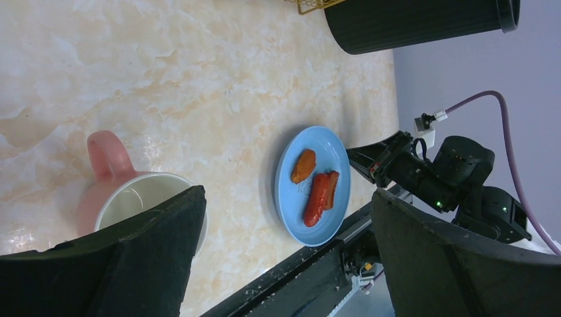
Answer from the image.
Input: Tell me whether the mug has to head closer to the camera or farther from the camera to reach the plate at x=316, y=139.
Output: Farther
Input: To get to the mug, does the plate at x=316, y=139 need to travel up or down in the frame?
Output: Down
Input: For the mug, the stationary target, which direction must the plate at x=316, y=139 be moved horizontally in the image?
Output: Left
